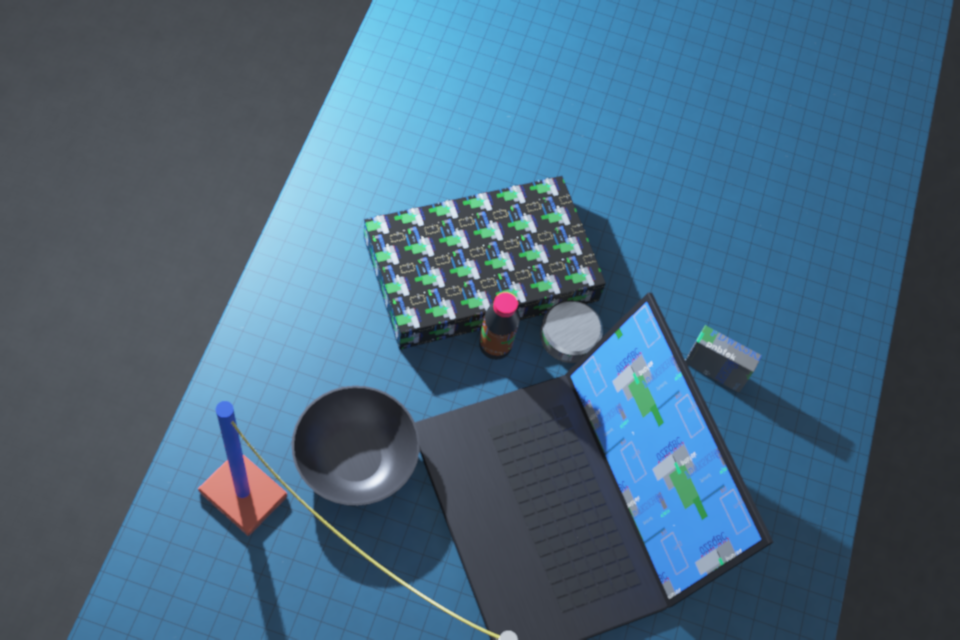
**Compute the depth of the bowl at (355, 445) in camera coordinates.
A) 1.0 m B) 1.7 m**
B

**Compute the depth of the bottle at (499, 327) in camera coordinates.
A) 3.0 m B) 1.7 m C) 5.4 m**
B

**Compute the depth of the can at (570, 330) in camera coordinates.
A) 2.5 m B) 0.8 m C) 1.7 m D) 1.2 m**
C

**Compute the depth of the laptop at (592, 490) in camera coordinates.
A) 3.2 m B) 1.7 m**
B

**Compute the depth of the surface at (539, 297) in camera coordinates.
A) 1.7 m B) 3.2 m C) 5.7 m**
A

